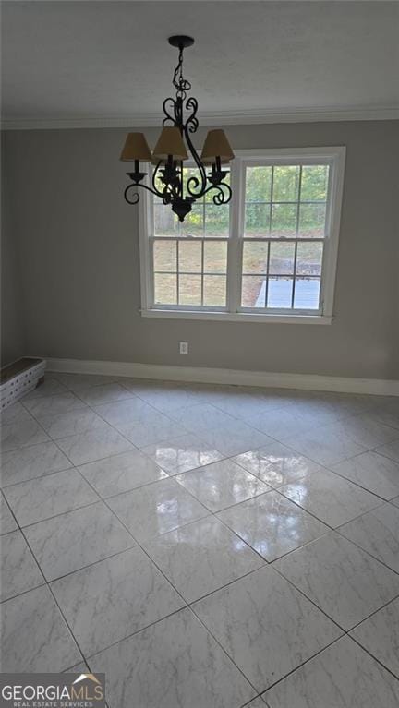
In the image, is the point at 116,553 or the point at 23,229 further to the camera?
the point at 23,229

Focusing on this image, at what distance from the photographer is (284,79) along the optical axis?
2.86 metres

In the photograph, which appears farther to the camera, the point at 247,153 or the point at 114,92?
the point at 247,153

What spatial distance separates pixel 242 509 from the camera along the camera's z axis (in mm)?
2471

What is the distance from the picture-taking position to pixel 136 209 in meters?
4.09

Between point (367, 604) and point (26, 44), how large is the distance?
10.4 ft

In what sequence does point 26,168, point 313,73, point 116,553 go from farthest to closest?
point 26,168 → point 313,73 → point 116,553

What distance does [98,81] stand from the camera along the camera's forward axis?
2.92 meters

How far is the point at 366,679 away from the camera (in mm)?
1537

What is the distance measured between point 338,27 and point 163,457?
261 cm

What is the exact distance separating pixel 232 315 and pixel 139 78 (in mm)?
2075

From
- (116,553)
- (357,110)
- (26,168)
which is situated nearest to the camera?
(116,553)

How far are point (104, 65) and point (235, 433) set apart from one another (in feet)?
8.48

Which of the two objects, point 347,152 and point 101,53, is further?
point 347,152

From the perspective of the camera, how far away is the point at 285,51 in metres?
2.39

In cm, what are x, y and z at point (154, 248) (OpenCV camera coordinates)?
(-43, -101, 423)

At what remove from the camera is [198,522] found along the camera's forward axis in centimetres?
236

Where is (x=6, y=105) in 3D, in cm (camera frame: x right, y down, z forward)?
(-155, -200, 356)

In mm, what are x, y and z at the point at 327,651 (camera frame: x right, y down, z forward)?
(477, 1109, 1645)

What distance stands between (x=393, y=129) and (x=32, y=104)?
291 centimetres

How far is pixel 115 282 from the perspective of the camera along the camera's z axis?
4336 millimetres

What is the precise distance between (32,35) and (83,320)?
2624 millimetres

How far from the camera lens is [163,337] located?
4.42m
